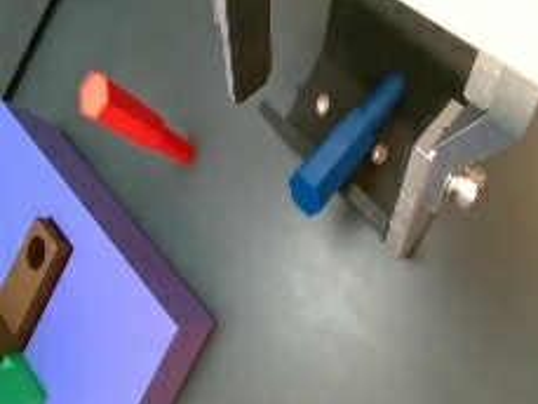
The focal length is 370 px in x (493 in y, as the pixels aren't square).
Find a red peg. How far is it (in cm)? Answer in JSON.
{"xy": [104, 99], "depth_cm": 21.7}
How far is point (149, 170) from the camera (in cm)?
32.5
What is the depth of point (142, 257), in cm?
27.9
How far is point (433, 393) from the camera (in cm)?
24.2
